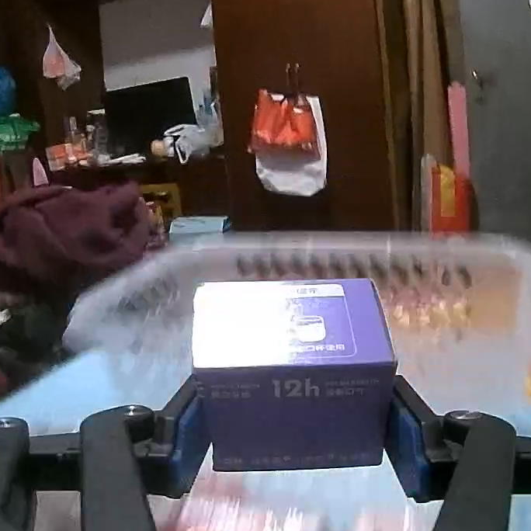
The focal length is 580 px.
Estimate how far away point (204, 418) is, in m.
0.118
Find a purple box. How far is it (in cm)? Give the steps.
Position in the image: (293, 363)
Opposite edges: (195, 376), (395, 372)
Size in pixels = sqrt((395 - 195)**2 + (376 - 372)**2) = 200 px
Actual size ~ 4.1 cm
Depth = focal length * actual size / size in pixels = 580 * 4.1 / 200 = 11.9 cm
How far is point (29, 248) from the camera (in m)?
1.082
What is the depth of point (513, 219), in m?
2.598
